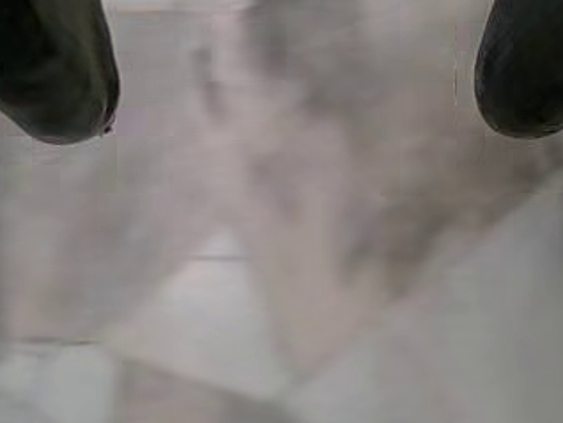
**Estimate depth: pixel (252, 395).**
Depth: 29.2 inches.

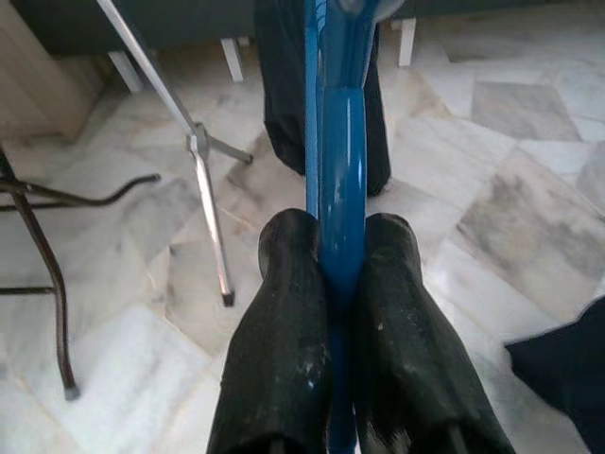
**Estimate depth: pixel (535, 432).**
Depth: 26.5 inches.

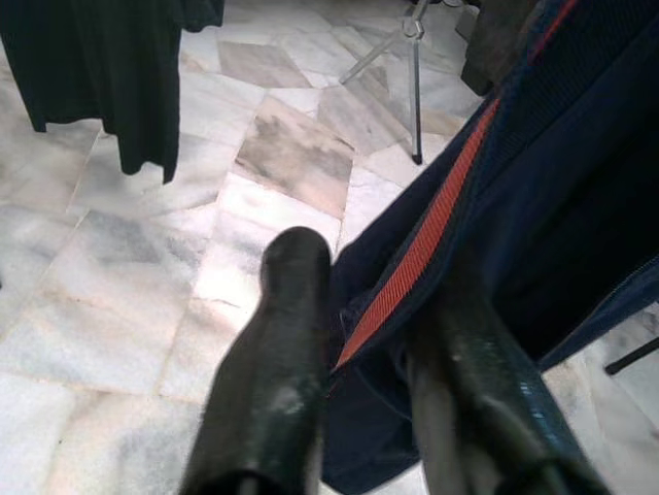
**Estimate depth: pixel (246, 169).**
Depth: 42.0 inches.

